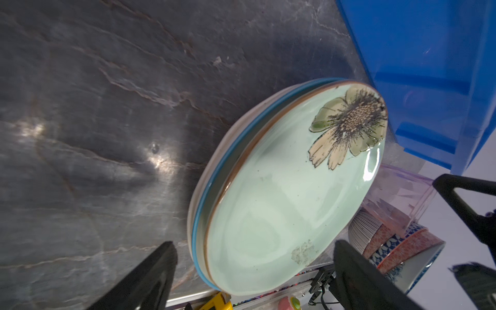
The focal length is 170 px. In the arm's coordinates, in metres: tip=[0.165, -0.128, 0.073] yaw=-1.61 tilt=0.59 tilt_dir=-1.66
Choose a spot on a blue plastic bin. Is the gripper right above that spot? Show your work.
Blue plastic bin: pixel (426, 44)
Spot straight below the gripper: (227, 220)
Error right in the image ≈ 0.154 m
Error up in the image ≈ 0.095 m
Image right, in the arm's axes = (cos(yaw), sin(yaw)) = (cos(-1.61), sin(-1.61)) = (-0.039, -0.999)
Image up, in the arm's axes = (-sin(yaw), cos(yaw)) = (0.999, -0.039)
Move = error right × image right + error up × image up = 0.154 × (-0.039, -0.999) + 0.095 × (0.999, -0.039) = (0.089, -0.158) m
Goal = tip + move = (0.165, -0.128) + (0.089, -0.158) = (0.254, -0.286) m
Distance to move = √(0.089² + (-0.158)²) = 0.181 m
Lined up (within 0.02 m)? 0.181 ≥ 0.02, so no
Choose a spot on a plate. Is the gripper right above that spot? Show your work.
Plate: pixel (300, 178)
Spot straight below the gripper: (227, 220)
Error right in the image ≈ 0.075 m
Error up in the image ≈ -0.002 m
Image right, in the arm's axes = (cos(yaw), sin(yaw)) = (cos(-1.61), sin(-1.61)) = (-0.039, -0.999)
Image up, in the arm's axes = (-sin(yaw), cos(yaw)) = (0.999, -0.039)
Move = error right × image right + error up × image up = 0.075 × (-0.039, -0.999) + (-0.002) × (0.999, -0.039) = (-0.005, -0.075) m
Goal = tip + move = (0.165, -0.128) + (-0.005, -0.075) = (0.160, -0.203) m
Distance to move = √((-0.005)² + (-0.075)²) = 0.075 m
Lined up (within 0.02 m)? 0.075 ≥ 0.02, so no
